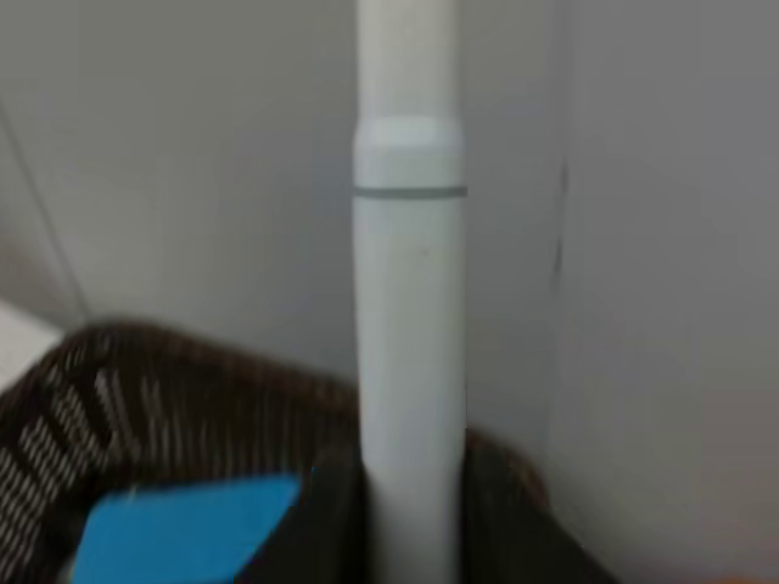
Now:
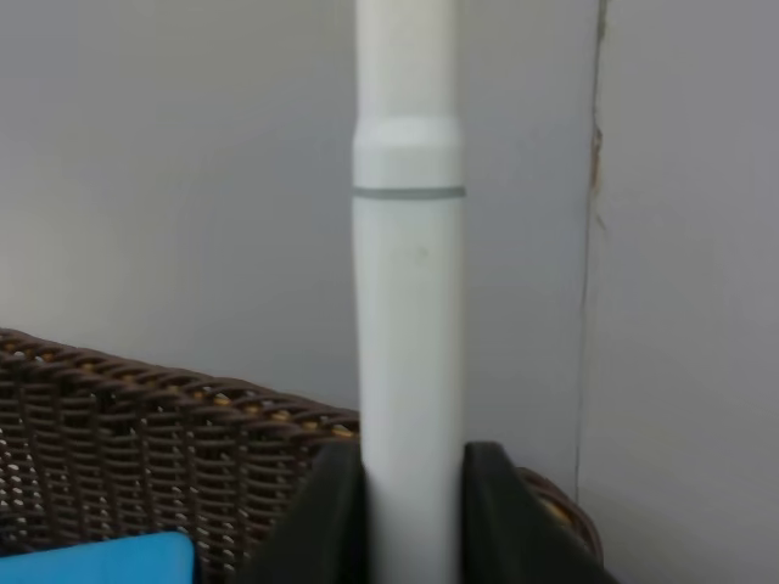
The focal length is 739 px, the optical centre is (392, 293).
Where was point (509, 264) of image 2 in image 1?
[490, 317]
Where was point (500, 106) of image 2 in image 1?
[485, 226]
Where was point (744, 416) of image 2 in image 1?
[633, 419]
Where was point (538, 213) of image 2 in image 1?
[507, 289]
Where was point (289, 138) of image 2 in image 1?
[349, 227]
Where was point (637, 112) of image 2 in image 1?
[564, 239]
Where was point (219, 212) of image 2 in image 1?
[296, 267]
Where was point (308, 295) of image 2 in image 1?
[355, 325]
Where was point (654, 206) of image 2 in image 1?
[575, 292]
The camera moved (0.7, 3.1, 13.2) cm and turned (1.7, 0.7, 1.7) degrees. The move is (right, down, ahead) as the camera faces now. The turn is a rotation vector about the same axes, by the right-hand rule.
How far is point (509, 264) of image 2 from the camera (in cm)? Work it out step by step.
In image 1: (490, 317)
Lens distortion: small
With the camera's turn undone = (490, 317) rotated by (-1.7, -0.7, -1.7) degrees = (482, 336)
Shift in y = 336 - 264 = 72 px
Pixels from centre = 336 - 293 = 43 px
Depth = (focal length · move down - pixels from centre · move ahead) / shift = (739 · 3.1 - 43 · 13.2) / 72 = (2290.9 - 567.6) / 72 = 1723.3 / 72 = 23.9 cm
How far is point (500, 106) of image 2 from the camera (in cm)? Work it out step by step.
In image 1: (485, 226)
Lens distortion: small
With the camera's turn undone = (485, 226) rotated by (-1.7, -0.7, -1.7) degrees = (474, 246)
Shift in y = 246 - 106 = 140 px
Pixels from centre = 246 - 293 = -47 px
Depth = (focal length · move down - pixels from centre · move ahead) / shift = (739 · 3.1 - (-47) · 13.2) / 140 = (2290.9 - (-620.4)) / 140 = 2911.3 / 140 = 20.8 cm
